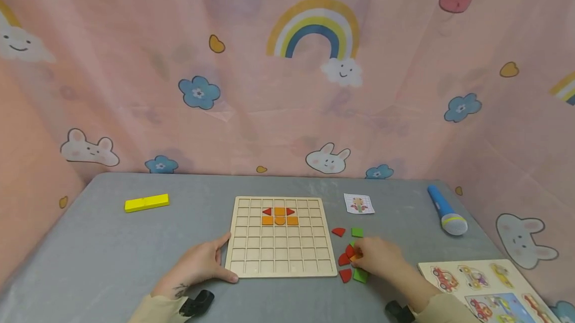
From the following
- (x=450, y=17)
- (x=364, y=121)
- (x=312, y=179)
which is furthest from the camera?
(x=312, y=179)

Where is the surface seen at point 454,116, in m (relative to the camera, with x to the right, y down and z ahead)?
(0.417, -0.122, 0.603)

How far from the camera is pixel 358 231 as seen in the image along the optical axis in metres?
0.565

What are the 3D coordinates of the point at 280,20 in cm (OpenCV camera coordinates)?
(-1.2, -28.4, 45.2)

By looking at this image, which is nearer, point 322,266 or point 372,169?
point 322,266

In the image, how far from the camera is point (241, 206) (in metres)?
0.597

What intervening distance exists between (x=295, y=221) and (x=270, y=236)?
7.4 cm

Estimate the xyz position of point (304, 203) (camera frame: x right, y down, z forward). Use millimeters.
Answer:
(43, 122, 620)

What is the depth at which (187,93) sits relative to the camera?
52.7cm

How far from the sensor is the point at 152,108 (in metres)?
0.550

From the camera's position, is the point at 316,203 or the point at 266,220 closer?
the point at 266,220

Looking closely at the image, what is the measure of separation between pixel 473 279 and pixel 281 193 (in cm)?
46.7

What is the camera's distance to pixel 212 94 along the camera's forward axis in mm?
530

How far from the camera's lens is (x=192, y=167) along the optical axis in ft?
2.229

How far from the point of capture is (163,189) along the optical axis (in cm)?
62.6

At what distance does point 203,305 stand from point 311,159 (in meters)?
0.448

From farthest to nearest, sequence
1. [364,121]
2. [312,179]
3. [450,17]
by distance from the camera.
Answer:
[312,179] → [364,121] → [450,17]

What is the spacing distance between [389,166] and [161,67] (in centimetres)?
63.8

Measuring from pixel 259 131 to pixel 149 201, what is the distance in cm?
32.1

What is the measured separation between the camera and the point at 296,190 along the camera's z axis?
0.658 m

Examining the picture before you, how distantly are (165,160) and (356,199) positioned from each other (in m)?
0.532

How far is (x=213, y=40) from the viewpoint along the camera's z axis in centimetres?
46.2

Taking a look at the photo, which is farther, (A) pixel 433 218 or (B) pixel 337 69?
(A) pixel 433 218
